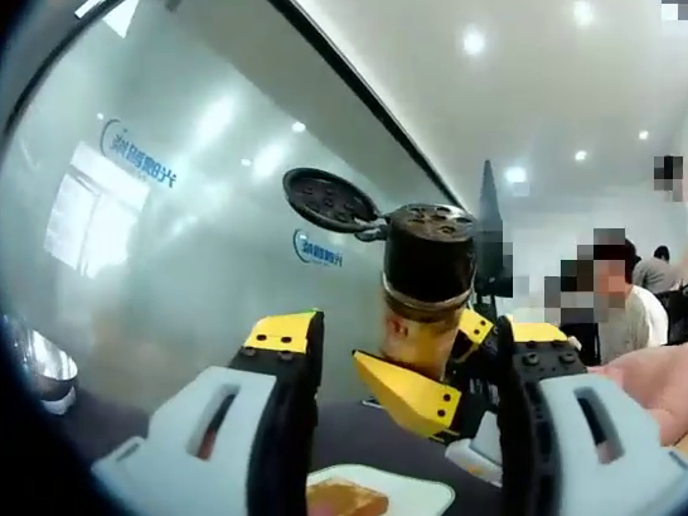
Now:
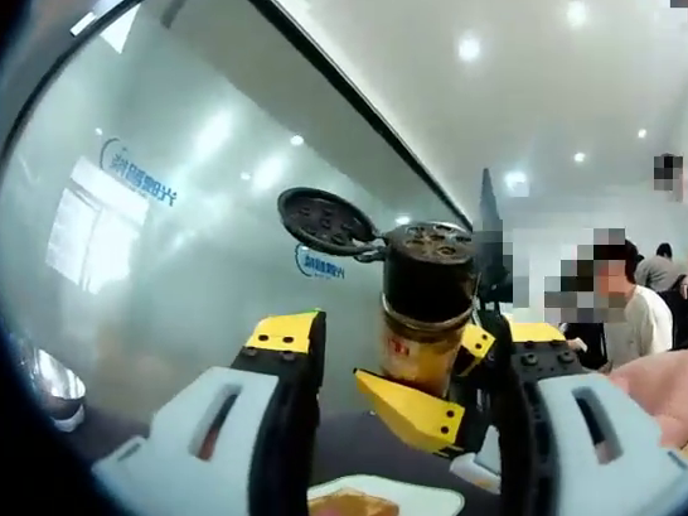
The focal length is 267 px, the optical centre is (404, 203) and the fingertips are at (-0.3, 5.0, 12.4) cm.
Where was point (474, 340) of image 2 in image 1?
[472, 325]
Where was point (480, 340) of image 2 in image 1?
[478, 325]
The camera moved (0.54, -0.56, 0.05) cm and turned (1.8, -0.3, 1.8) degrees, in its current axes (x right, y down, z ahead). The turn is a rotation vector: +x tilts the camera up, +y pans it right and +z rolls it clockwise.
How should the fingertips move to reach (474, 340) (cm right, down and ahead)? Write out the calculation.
In image 1: (472, 325)
Lens distortion: too large to triangulate
Estimated depth ≈ 13.5 cm
Right of the camera ≈ 4.0 cm
Down from the camera ≈ 7.9 cm
Offset = (right, down, depth) - fingertips = (4.0, 7.9, 13.5) - (-0.3, 5.0, 12.4) = (4.3, 2.9, 1.1) cm
Would closing now pinch that exact spot? no
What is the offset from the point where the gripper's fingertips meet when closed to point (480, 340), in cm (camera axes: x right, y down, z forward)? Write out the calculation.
In image 1: (478, 325)
Lens distortion: too large to triangulate
Estimated depth ≈ 13.5 cm
Right of the camera ≈ 4.4 cm
Down from the camera ≈ 7.9 cm
Offset = (right, down, depth) - fingertips = (4.4, 7.9, 13.5) - (-0.3, 5.0, 12.4) = (4.7, 2.9, 1.1) cm
Would closing now pinch that exact spot? no
